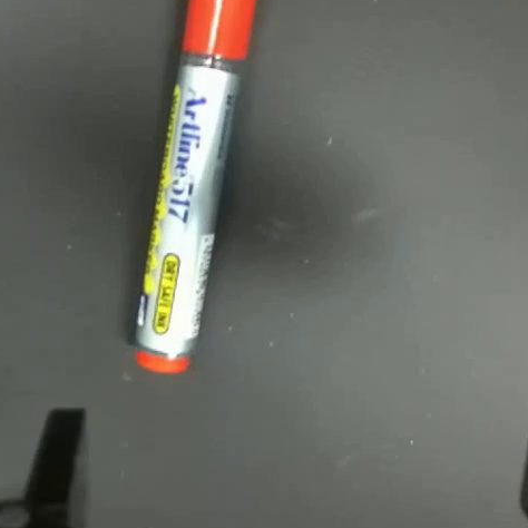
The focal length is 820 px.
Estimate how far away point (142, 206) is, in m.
0.256
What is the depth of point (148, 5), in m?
0.237
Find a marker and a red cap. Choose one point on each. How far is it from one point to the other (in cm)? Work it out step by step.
Marker: at (186, 276), depth ≈ 24.1 cm
Red cap: at (212, 26), depth ≈ 22.0 cm
Difference across the image ≈ 6.6 cm
Depth difference = 24.1 - 22.0 = 2.1 cm
Total distance = √(difference across the image² + depth difference²) = √(6.6² + 2.1²) = 6.9 cm
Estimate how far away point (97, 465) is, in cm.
28.4
